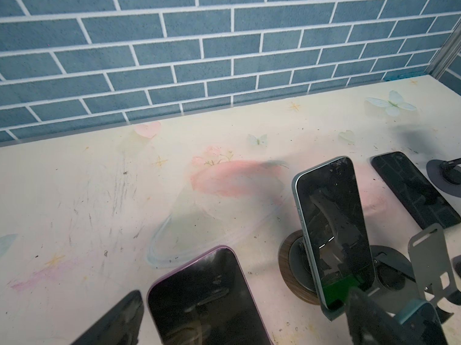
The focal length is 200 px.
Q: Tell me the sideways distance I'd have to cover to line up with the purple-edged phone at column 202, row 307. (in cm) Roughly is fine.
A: left 3 cm
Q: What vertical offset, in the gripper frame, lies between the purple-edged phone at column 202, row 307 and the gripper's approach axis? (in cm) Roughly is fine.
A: down 6 cm
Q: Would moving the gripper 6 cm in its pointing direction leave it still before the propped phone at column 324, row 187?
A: yes
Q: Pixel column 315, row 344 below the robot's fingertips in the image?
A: yes
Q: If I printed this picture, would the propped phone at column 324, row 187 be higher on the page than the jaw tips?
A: yes
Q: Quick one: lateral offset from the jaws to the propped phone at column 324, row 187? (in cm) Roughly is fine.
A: right 8 cm
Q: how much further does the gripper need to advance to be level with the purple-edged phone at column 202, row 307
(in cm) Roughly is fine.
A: roughly 4 cm
